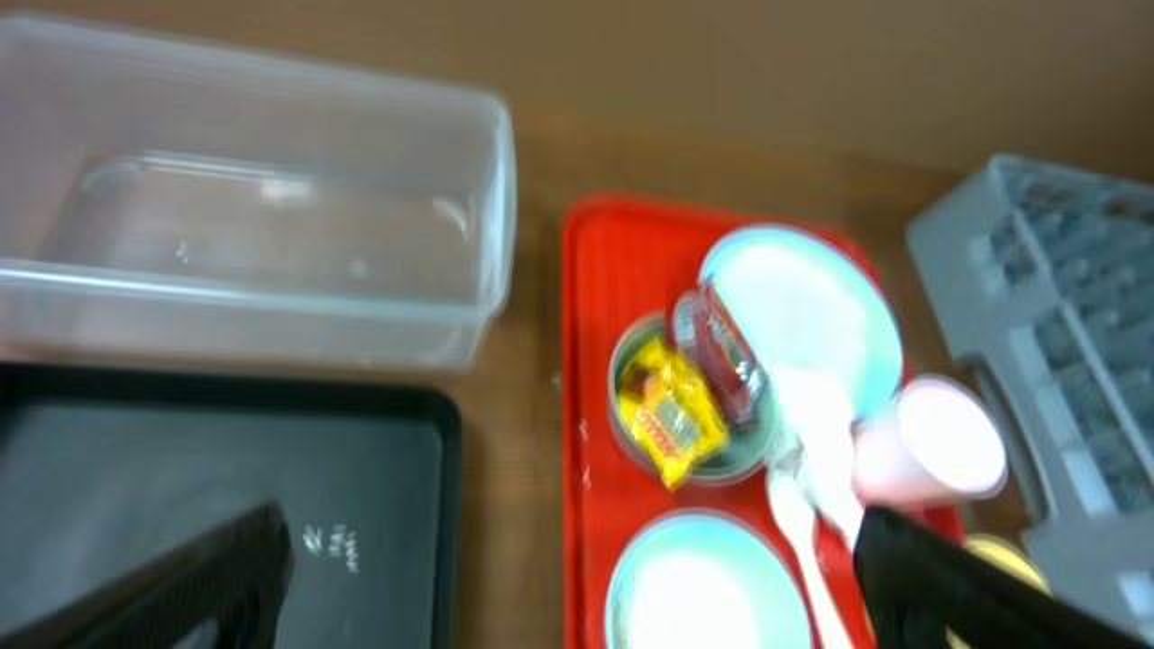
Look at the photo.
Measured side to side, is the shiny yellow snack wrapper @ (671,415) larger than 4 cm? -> Yes.
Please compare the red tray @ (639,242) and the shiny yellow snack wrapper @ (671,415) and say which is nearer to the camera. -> Pretty sure it's the shiny yellow snack wrapper.
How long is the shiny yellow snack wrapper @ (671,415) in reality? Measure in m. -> 0.081 m.
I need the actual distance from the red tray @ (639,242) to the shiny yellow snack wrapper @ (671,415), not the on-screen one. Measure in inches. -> The distance is about 7.9 in.
